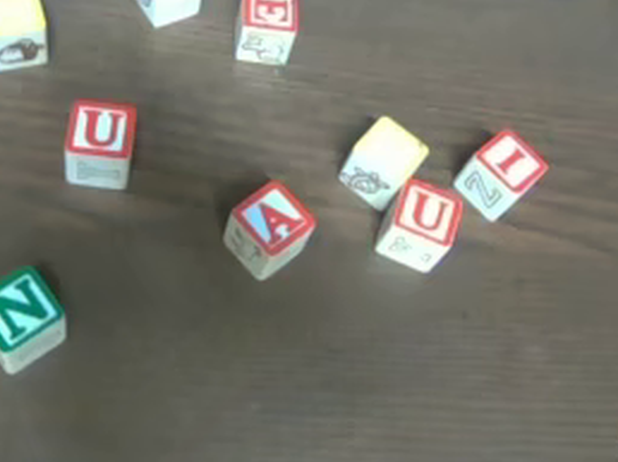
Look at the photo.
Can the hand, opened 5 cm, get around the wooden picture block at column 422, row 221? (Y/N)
Y
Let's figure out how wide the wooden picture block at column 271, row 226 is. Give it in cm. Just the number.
3.9
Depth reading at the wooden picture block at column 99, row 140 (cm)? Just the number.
36.8
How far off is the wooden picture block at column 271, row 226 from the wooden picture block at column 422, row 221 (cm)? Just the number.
7.5
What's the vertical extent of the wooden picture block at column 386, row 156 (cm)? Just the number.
3.2
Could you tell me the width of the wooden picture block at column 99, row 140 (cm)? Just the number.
3.1
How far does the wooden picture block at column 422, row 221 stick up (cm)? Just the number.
3.2
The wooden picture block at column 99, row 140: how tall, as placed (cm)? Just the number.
3.1
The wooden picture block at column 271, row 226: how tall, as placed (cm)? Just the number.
3.1
